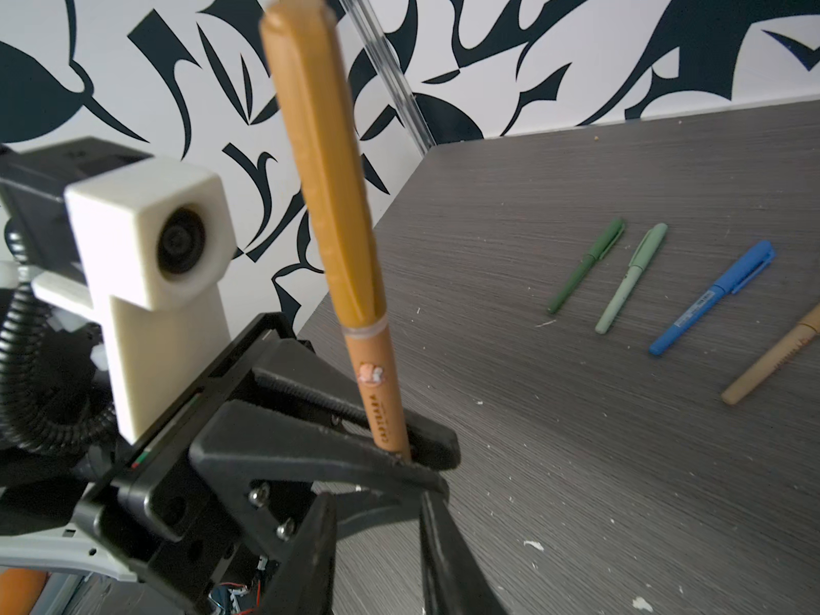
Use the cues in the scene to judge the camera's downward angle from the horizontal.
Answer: 42°
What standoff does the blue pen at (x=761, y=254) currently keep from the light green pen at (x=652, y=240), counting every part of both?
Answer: 4.3 cm
